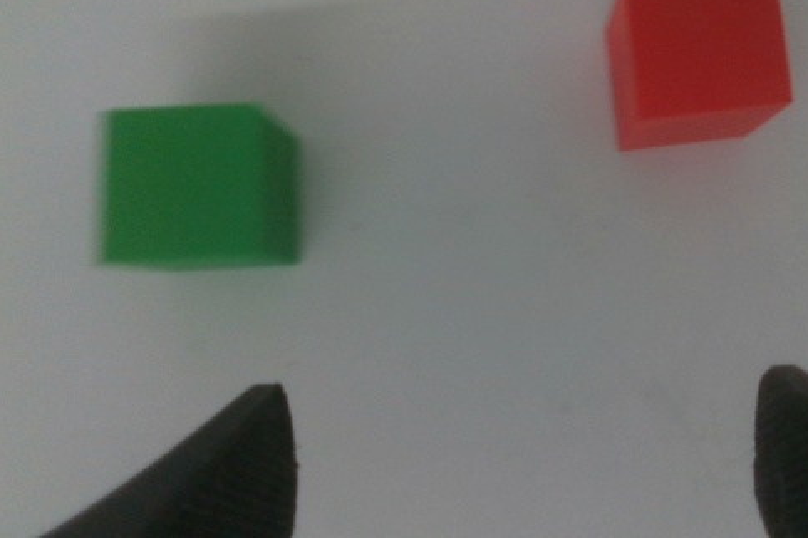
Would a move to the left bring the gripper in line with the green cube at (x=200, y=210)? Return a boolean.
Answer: True
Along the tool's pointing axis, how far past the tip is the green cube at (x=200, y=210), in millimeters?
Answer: 129 mm
